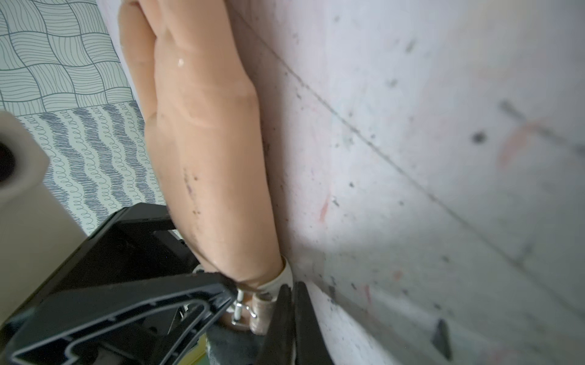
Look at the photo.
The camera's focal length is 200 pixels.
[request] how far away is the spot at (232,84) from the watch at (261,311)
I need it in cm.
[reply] About 8.9 cm.
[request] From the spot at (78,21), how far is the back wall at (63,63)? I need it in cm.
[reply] roughly 9.9 cm
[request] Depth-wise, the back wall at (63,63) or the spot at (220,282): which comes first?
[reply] Going with the spot at (220,282).
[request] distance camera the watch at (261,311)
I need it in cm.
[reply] 9.4 cm.
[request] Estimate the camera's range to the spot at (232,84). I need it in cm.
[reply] Roughly 6.2 cm from the viewpoint.
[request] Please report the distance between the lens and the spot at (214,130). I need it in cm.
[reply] The camera is 6.4 cm from the spot at (214,130).
